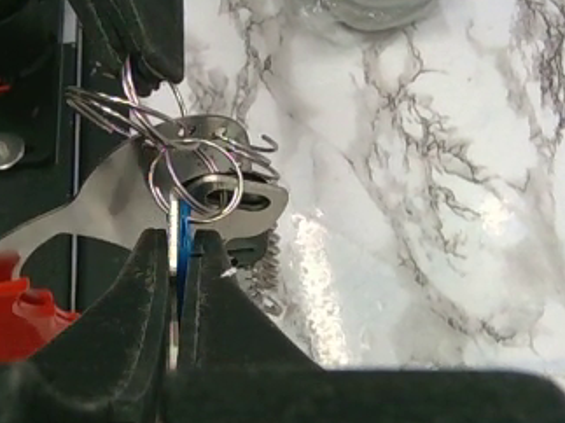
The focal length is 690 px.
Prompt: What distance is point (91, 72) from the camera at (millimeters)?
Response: roughly 495 millimeters

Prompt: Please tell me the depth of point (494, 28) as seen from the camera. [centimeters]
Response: roughly 52.0 centimeters

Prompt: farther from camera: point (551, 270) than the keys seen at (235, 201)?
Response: yes

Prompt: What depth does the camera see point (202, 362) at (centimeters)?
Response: roughly 7.9 centimeters

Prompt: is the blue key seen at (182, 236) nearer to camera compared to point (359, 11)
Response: yes

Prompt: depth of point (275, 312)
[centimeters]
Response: roughly 40.9 centimeters

